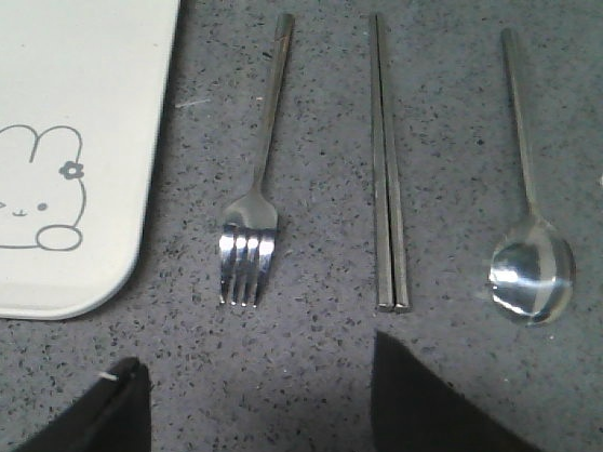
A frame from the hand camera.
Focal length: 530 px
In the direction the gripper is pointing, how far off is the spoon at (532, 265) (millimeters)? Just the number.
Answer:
128
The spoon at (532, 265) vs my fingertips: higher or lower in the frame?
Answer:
higher
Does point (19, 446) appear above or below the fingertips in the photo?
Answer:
below
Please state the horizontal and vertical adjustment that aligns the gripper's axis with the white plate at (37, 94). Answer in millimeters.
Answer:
left by 120, up by 47
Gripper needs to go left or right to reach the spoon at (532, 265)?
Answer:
right
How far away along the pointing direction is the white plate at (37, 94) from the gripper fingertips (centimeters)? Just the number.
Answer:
19.7
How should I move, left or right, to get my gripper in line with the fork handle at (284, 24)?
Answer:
right
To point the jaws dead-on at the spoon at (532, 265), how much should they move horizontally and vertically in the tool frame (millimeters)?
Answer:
right by 122, down by 22
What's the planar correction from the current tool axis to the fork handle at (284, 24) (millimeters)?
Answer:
right by 13, up by 83
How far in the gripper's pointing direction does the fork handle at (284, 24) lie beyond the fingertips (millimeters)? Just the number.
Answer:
241
